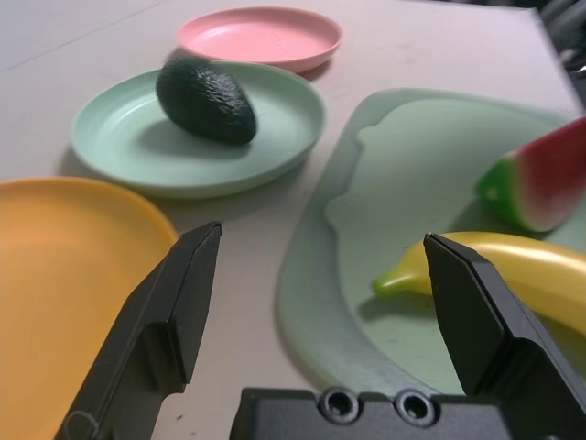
width of the avocado	54 mm
the banana-the pink plate closer to camera	the banana
the avocado camera range	269 mm
max dimension of the avocado	85 mm
